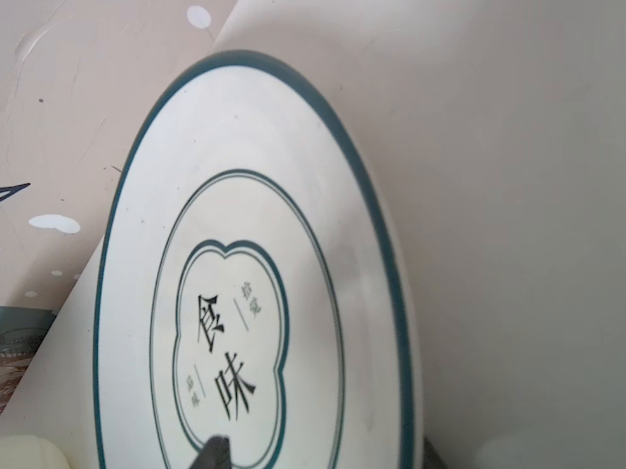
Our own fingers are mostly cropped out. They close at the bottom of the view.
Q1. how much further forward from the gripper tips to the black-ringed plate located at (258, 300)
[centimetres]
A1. 5.1 centimetres

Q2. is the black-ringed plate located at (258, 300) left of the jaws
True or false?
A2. True

